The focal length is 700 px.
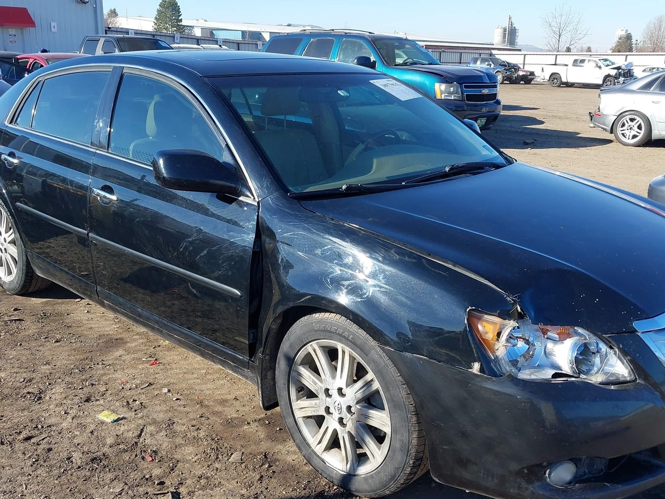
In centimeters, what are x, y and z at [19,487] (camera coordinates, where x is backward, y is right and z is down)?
(-298, -132, 100)

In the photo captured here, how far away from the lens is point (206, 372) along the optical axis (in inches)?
160

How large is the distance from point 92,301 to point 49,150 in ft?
3.18

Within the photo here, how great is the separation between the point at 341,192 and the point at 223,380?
1424 mm

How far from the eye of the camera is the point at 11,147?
15.4 feet

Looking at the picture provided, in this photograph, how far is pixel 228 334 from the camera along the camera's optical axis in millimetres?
3289

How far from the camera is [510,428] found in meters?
2.41

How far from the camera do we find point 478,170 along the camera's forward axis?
12.4ft

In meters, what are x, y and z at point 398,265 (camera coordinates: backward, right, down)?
(-2.66, 0.25, 0.06)

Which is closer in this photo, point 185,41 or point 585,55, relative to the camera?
point 185,41

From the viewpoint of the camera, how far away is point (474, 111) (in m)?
13.1

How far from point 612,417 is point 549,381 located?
0.81ft

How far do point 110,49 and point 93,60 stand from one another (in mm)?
12749

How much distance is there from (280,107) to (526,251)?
154cm

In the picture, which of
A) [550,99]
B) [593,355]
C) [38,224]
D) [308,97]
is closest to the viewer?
[593,355]

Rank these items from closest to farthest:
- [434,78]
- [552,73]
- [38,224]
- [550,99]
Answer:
[38,224], [434,78], [550,99], [552,73]

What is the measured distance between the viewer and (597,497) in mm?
2427

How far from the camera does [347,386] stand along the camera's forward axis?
284cm

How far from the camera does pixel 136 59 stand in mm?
3987

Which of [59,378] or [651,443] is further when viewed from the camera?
[59,378]

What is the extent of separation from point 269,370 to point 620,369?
149 centimetres

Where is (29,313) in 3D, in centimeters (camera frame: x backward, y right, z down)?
(-488, -209, 44)

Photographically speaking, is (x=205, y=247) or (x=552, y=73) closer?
(x=205, y=247)
